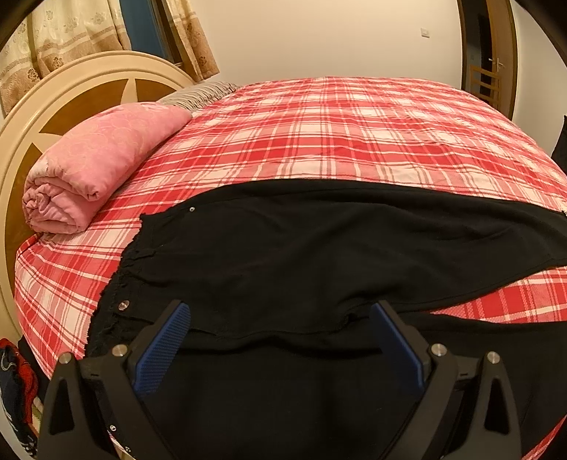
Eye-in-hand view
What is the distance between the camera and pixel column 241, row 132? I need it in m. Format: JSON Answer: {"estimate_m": 0.534}
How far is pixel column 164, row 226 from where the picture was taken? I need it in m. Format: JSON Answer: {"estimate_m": 0.290}
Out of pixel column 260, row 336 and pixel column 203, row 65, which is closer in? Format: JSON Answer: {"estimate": "pixel column 260, row 336"}
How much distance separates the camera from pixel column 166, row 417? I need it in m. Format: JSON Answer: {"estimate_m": 0.125}
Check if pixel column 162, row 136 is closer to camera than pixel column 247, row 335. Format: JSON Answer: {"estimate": false}
